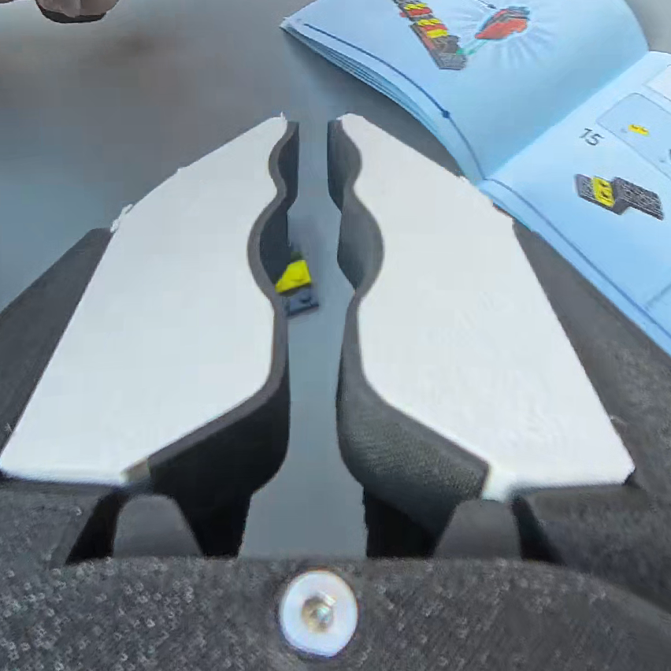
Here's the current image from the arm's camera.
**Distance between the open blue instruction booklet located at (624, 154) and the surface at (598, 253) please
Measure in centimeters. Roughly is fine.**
4 centimeters

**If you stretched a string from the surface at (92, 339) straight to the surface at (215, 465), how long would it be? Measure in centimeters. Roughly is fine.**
2 centimeters

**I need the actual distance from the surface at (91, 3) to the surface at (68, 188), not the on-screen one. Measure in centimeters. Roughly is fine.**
8 centimeters

